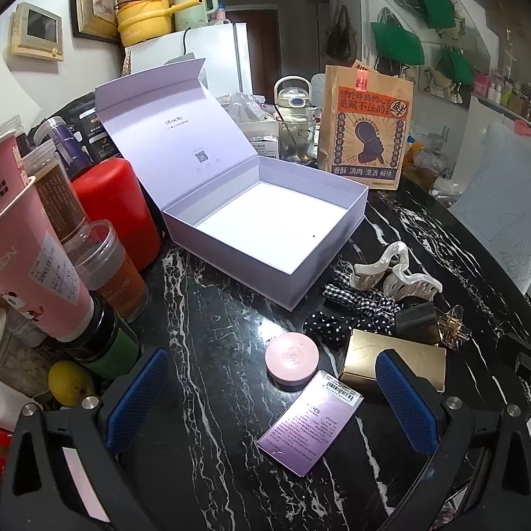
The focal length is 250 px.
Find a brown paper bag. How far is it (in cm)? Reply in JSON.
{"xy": [367, 105], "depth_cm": 32.6}
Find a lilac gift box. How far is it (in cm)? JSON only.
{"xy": [269, 221], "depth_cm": 38.4}
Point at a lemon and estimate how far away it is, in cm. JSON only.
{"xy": [70, 382], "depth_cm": 17.8}
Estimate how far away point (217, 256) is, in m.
0.306
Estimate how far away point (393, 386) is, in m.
0.089
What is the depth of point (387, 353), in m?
0.100
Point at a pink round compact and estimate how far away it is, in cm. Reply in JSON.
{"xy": [292, 354], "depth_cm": 22.3}
